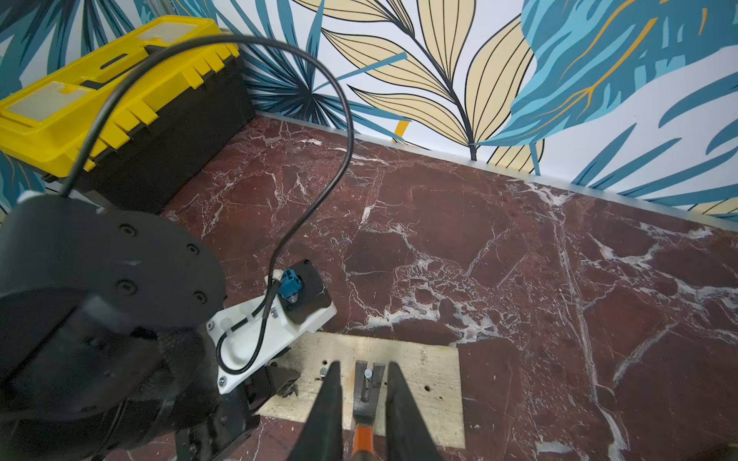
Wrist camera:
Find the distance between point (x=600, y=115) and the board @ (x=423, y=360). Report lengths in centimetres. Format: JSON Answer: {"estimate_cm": 40.5}
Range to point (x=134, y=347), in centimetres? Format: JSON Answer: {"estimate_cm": 9.3}
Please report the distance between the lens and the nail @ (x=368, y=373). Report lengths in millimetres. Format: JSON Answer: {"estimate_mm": 85}
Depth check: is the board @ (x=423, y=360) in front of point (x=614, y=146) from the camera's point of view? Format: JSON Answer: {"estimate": true}
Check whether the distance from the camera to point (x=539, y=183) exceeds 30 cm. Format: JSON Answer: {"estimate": true}
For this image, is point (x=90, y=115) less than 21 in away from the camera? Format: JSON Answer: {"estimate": true}
